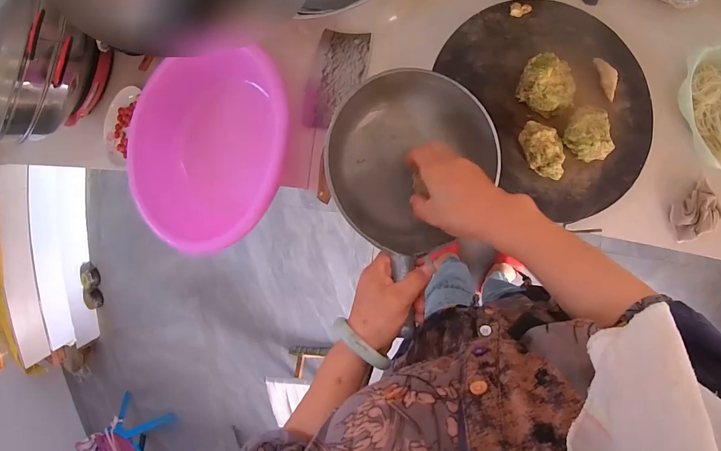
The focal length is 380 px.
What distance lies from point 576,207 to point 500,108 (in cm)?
17.7

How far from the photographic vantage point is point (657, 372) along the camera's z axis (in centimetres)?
11.2

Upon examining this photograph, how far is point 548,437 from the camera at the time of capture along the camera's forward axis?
164 mm

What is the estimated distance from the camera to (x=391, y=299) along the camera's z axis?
0.380 m

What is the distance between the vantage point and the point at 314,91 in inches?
23.29

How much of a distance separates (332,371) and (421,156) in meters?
0.251

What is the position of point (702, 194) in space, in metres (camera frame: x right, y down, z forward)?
(0.531, -0.061, 0.414)

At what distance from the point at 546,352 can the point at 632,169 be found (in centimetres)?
37.9

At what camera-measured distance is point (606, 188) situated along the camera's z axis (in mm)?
451

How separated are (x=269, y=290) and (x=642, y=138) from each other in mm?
1302

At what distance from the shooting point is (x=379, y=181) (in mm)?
474

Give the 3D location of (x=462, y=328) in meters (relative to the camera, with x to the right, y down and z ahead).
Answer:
(0.103, 0.107, 0.368)

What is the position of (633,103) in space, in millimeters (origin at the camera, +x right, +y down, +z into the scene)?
(380, -187, 419)

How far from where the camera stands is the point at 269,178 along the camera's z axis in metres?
0.512

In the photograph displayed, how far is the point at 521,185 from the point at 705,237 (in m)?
0.349

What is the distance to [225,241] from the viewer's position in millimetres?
537

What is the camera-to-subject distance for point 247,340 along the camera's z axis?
1.481 metres

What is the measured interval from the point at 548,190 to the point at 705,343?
33.6cm
